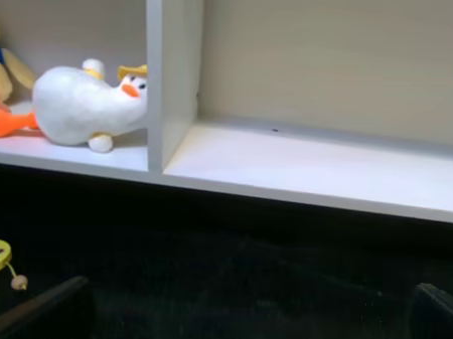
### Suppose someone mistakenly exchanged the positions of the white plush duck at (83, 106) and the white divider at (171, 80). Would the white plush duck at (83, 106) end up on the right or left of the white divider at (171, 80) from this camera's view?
right

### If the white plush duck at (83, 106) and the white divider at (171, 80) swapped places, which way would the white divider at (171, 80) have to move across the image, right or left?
left

